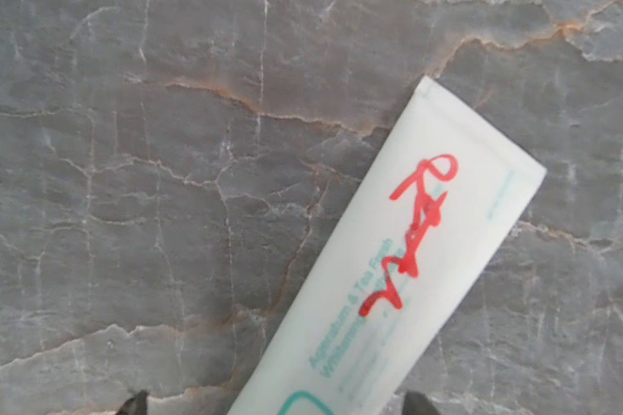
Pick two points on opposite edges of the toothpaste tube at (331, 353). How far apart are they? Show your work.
True size ≈ 3.5 cm
Opposite edges: (281, 324), (393, 390)
Apparent size = √((393 - 281)² + (390 - 324)²) = 130 px
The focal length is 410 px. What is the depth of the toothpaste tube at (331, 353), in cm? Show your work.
Distance from the camera = focal length × true size / apparent size = 410 × 3.5 / 130 = 11.0 cm
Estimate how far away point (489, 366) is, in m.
0.13
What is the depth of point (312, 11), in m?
0.14
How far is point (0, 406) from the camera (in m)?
0.13
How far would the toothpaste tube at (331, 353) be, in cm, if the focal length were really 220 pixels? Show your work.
Distance from the camera = focal length × true size / apparent size = 220 × 3.5 / 130 = 5.9 cm
